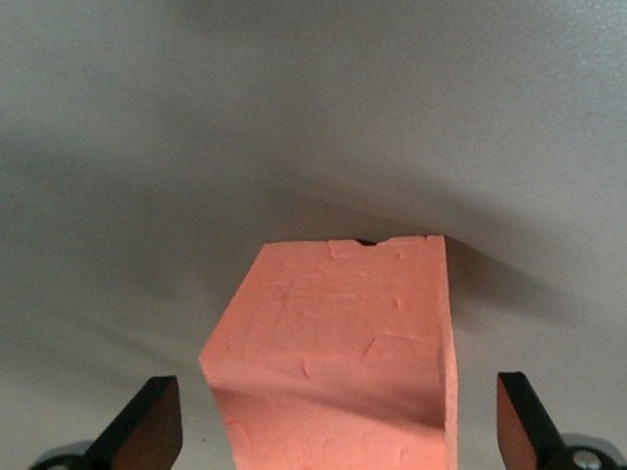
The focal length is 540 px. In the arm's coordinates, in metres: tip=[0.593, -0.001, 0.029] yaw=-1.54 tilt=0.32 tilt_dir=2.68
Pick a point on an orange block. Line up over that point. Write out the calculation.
Orange block: pixel (343, 391)
Spot straight below the gripper: (340, 385)
Error right in the picture: about 0.009 m
Error up in the picture: about 0.027 m
Picture right, in the arm's axes = (cos(yaw), sin(yaw)) = (cos(-1.54), sin(-1.54)) = (0.031, -1.000)
Picture up, in the arm's axes = (-sin(yaw), cos(yaw)) = (1.000, 0.031)
Move = error right * picture right + error up * picture up = 0.009 * (0.031, -1.000) + 0.027 * (1.000, 0.031) = (0.027, -0.008) m
Goal = tip + move = (0.593, -0.001) + (0.027, -0.008) = (0.620, -0.009) m
Length of the move = sqrt(0.027^2 + (-0.008)^2) = 0.028 m
Lined up to begin with (within 0.02 m)? 0.028 >= 0.02, so no
